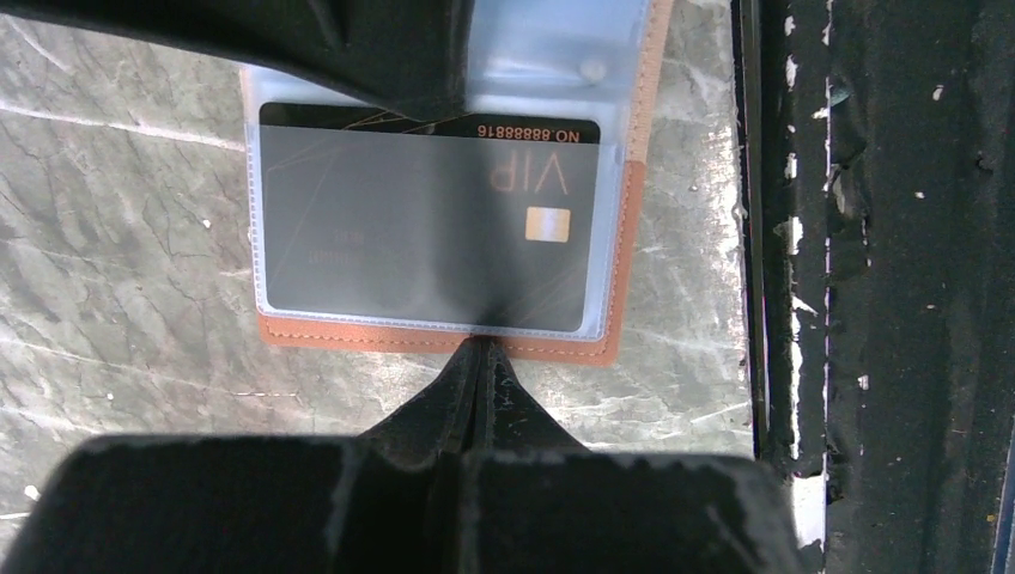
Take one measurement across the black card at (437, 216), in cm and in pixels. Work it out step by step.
Physical size ≈ 8.8 cm
Endpoints: (264, 206), (590, 226)
Size in pixels = √((590 - 264)² + (226 - 206)²) = 327 px
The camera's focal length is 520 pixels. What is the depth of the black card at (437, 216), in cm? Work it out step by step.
Distance = focal length × physical size / size in pixels = 520 × 8.8 / 327 = 14.0 cm
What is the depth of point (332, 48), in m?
0.09
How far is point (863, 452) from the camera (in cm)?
15.6
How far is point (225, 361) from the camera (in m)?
0.16
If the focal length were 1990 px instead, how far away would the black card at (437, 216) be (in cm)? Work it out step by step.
Distance = focal length × physical size / size in pixels = 1990 × 8.8 / 327 = 53.6 cm
